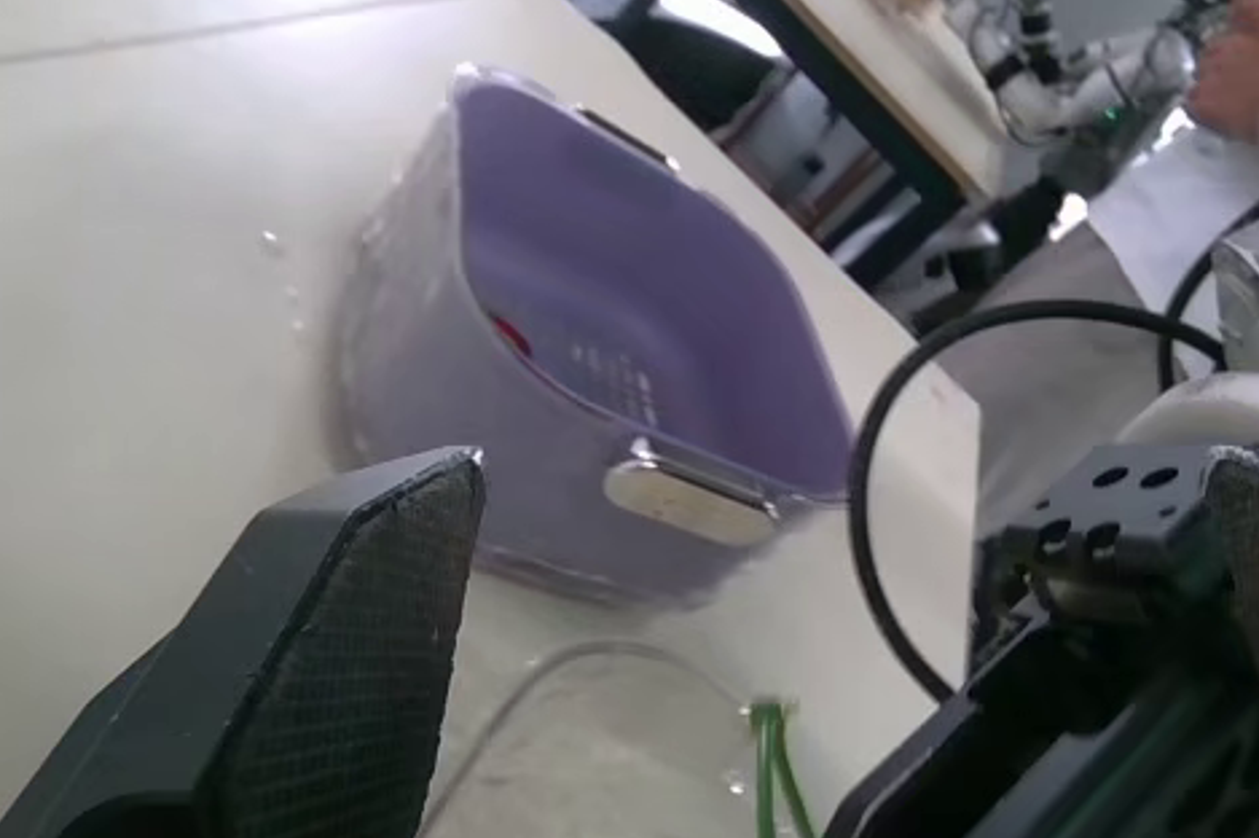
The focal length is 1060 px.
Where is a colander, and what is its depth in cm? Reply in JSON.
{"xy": [562, 334], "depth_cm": 39.2}
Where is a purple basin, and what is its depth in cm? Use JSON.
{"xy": [441, 390], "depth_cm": 26.2}
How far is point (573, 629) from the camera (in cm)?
30.4
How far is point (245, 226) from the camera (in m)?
0.324
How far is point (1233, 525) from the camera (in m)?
0.099
